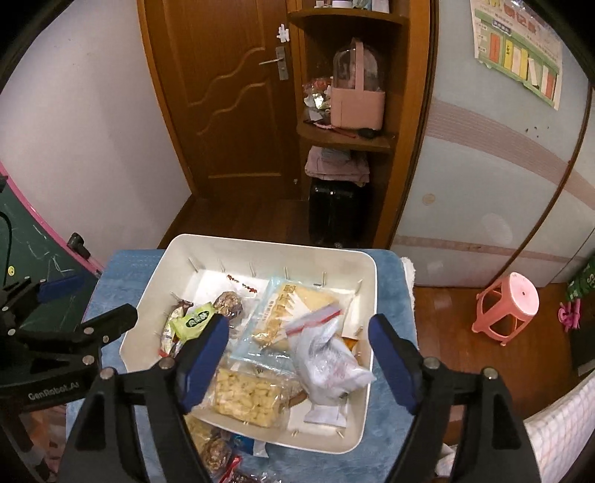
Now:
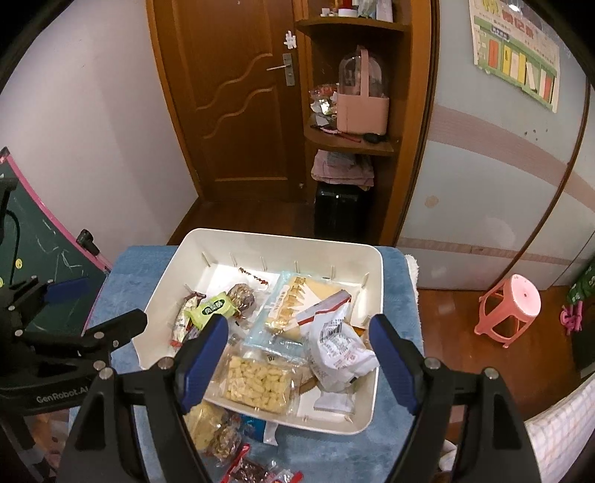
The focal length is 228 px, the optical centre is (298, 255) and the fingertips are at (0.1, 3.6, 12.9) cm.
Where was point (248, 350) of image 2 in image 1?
[236, 363]
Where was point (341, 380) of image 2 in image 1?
[331, 396]
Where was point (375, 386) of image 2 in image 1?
[367, 401]
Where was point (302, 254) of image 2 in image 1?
[292, 260]
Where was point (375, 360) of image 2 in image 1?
[367, 373]
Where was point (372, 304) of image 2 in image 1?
[365, 313]
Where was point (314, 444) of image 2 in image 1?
[305, 456]
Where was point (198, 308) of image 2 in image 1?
[183, 319]
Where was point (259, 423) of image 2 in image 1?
[247, 439]
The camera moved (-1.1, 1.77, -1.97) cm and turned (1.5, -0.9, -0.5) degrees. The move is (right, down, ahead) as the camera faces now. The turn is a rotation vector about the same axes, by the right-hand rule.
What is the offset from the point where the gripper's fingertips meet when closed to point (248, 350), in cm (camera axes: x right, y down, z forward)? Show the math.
In image 1: (236, 363)
Lens distortion: too large to triangulate
Depth: about 28.3 cm
Right of the camera: about -6.7 cm
Down from the camera: about 12.8 cm
From the fingertips = (right, down, depth) - fingertips = (-6.7, 12.8, 28.3) - (0.1, 3.6, 12.9) = (-6.8, 9.2, 15.4) cm
If I closed now, would that point be between the fingertips? no
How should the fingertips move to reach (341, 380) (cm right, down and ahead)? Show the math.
In image 1: (331, 396)
Lens distortion: too large to triangulate
Depth: about 21.8 cm
Right of the camera: about 4.7 cm
Down from the camera: about 13.6 cm
From the fingertips = (right, down, depth) - fingertips = (4.7, 13.6, 21.8) - (0.1, 3.6, 12.9) = (4.6, 10.0, 8.9) cm
If I closed now, would that point be between the fingertips? no
